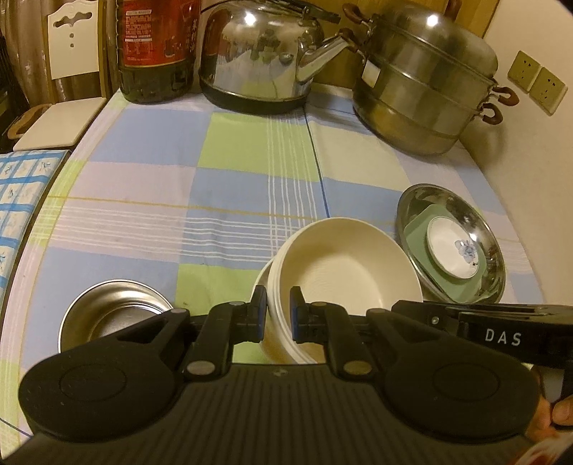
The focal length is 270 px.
> Please tell me the depth of the oil bottle at (157, 46) as seen from the camera.
The depth is 13.1 in.
> How far would I have to move to get from the chair at (64, 119) to the small steel bowl at (114, 311) in a straight line?
Best guess: 46.4 in.
> What is the depth value of the large cream bowl at (343, 272)?
About 8.0 in from the camera.
> Which is the more faraway one, the checked tablecloth at (250, 185) or the chair at (64, 119)?
It would be the chair.
> What distance is the surface at (163, 152) from the camera at?
About 13.9 in.
